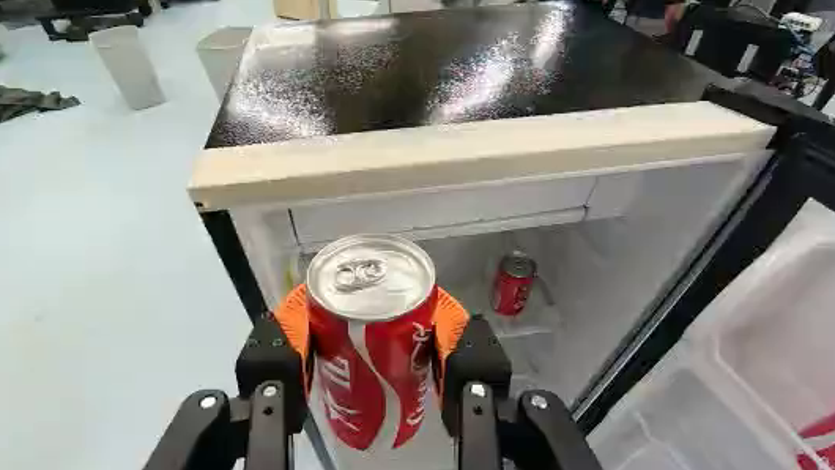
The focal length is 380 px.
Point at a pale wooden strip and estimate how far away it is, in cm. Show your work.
Position in the image: (619, 138)
Edges: (192, 182), (757, 122)
Size in pixels = sqrt((757 - 192)**2 + (182 - 122)**2) = 568 px
Real size ~ 42.6 cm
Depth = focal length * real size / size in pixels = 380 * 42.6 / 568 = 28.5 cm
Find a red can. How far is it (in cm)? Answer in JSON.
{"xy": [371, 283], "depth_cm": 17.9}
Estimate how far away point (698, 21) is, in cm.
121.7
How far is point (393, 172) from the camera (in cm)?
26.7
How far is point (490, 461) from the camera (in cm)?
10.3
